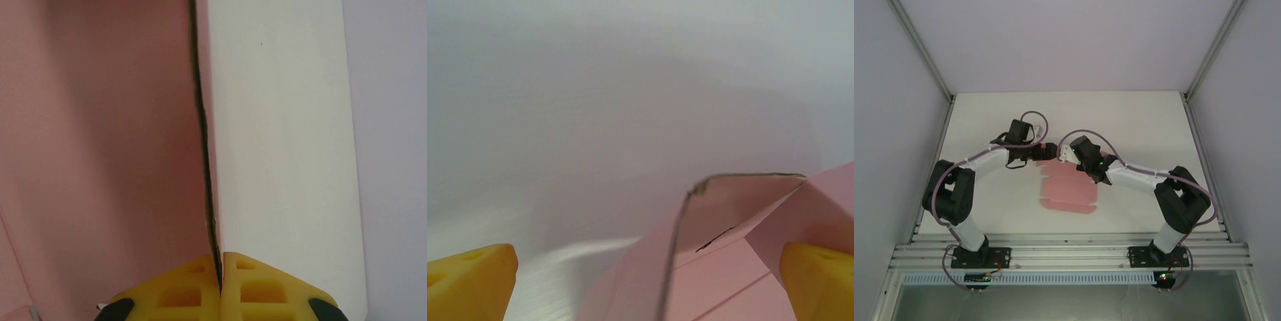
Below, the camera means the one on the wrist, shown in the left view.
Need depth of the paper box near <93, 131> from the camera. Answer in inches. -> 6.3 inches
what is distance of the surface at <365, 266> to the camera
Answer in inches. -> 20.6 inches
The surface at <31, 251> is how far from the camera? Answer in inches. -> 5.7 inches
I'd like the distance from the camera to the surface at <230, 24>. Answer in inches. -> 9.3 inches
